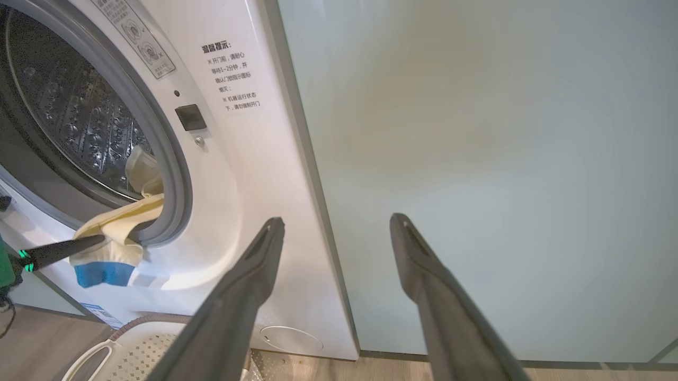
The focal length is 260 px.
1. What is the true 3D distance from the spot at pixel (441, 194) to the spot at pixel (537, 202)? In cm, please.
Around 7.9 cm.
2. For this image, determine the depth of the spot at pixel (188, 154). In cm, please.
Around 26.2 cm.
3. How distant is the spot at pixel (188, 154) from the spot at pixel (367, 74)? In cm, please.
~20.0 cm
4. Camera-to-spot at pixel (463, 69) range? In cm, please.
The spot at pixel (463, 69) sits about 16.2 cm away.
